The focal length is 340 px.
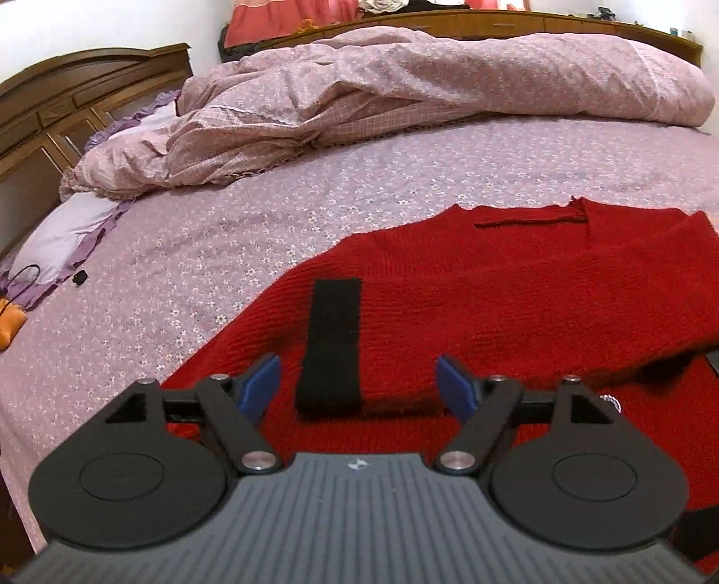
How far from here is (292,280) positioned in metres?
0.26

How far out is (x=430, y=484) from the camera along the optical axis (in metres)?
0.05

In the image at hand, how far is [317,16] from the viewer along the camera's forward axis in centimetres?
186.6

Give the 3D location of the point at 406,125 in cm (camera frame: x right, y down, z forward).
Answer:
(8.7, -28.8, 56.6)

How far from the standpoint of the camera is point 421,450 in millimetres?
167

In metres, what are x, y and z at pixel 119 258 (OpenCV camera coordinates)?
(-0.406, -0.040, 0.464)

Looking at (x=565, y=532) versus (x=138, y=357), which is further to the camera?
(x=138, y=357)

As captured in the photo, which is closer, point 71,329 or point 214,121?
point 71,329

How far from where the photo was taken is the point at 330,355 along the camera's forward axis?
21.5 cm

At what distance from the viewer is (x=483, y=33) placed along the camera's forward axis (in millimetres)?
1659

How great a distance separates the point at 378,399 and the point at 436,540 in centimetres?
14.9

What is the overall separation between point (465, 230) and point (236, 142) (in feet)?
1.57

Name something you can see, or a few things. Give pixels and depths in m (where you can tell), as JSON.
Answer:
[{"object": "rumpled pink quilt", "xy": [405, 90], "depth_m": 0.519}, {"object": "red knit sweater", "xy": [494, 288], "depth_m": 0.226}, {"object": "wooden headboard", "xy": [68, 103]}, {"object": "lilac pillow", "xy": [63, 234]}]

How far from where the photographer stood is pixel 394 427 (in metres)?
0.18

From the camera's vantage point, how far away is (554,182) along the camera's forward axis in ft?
1.20

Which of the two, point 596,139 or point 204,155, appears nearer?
point 596,139

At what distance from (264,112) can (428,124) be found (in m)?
0.31

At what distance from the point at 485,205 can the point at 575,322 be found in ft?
0.67
